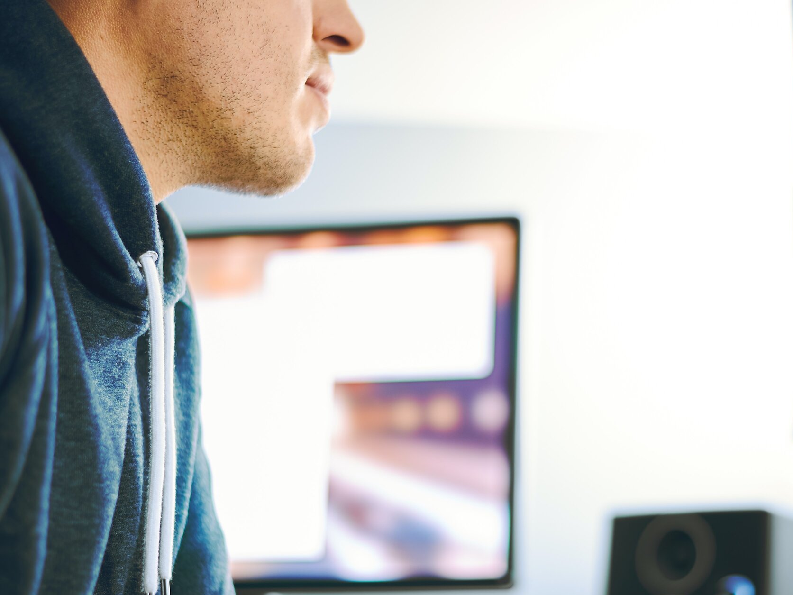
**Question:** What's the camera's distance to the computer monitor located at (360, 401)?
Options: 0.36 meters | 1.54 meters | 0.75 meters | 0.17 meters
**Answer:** 1.54 meters

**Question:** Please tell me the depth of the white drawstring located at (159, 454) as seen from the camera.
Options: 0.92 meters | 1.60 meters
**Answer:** 0.92 meters

